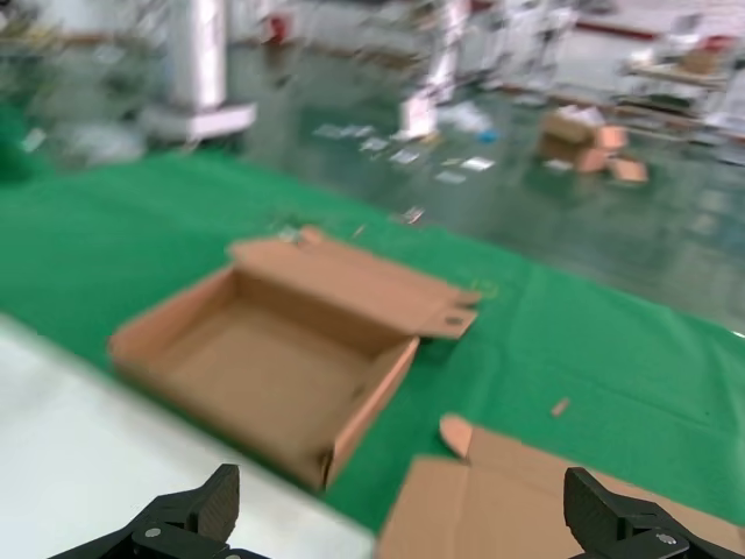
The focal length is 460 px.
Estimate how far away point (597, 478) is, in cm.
42.4
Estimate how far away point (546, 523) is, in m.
0.362
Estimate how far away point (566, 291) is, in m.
0.721
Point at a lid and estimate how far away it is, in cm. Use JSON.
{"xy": [381, 290], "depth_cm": 62.0}
